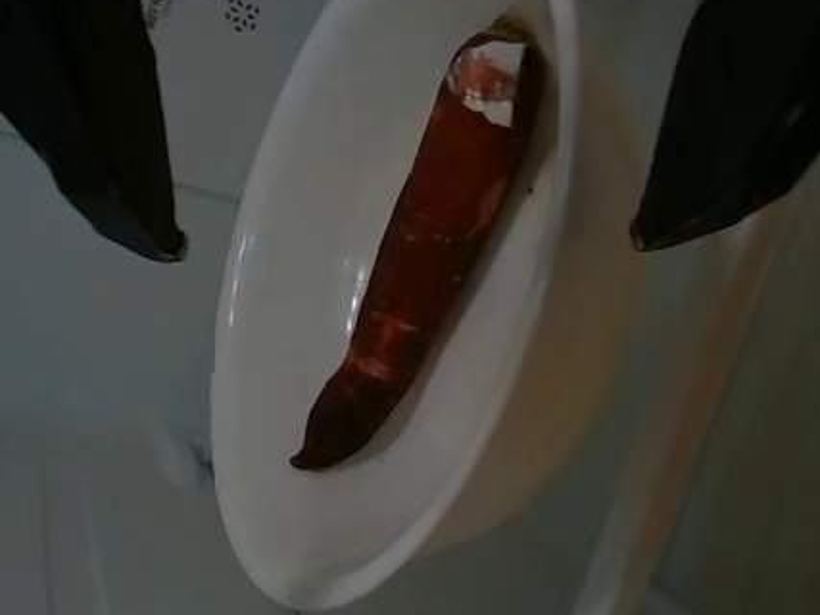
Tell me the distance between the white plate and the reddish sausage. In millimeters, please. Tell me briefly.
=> Taking depth into account, the white plate and the reddish sausage are 75 mm apart.
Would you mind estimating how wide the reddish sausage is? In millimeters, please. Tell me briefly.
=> The reddish sausage is roughly 24 mm across.
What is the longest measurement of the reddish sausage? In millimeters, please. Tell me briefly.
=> The estimated length of the reddish sausage is 114 mm.
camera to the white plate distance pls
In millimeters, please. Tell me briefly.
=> The white plate appears at a camera distance of 207 mm.
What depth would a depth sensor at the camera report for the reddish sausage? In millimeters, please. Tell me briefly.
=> The range from the camera to the reddish sausage is 192 mm.
